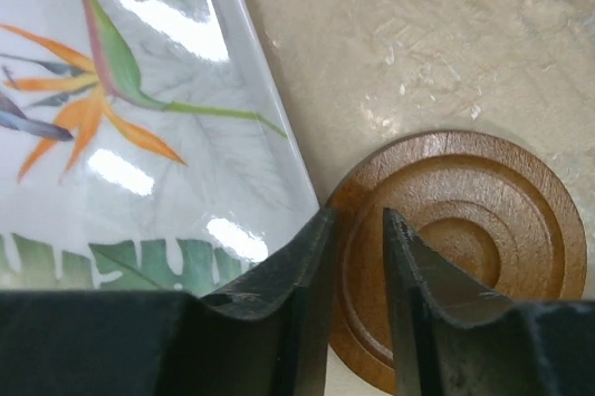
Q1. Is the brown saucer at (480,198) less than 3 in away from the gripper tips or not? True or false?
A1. true

